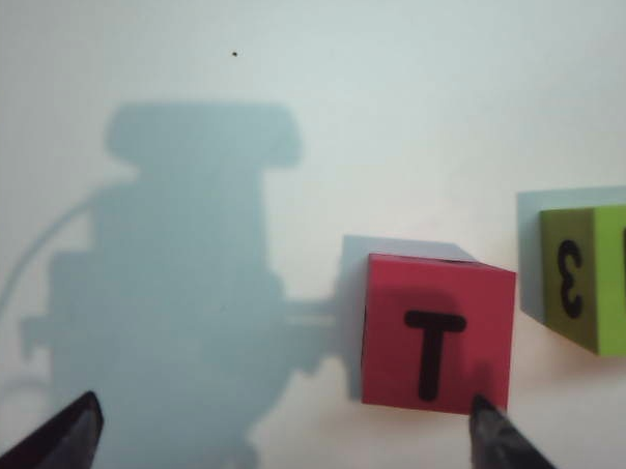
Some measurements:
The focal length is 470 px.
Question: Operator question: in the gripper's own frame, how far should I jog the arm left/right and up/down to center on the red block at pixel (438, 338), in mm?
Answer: Right: 46 mm and down: 32 mm.

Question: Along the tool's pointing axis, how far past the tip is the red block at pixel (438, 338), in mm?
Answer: 57 mm.

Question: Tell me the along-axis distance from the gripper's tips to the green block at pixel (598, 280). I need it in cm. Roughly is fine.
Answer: 7 cm.

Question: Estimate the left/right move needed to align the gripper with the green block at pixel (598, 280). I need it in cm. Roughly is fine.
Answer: Right: 10 cm.

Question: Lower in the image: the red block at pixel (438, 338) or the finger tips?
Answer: The finger tips.

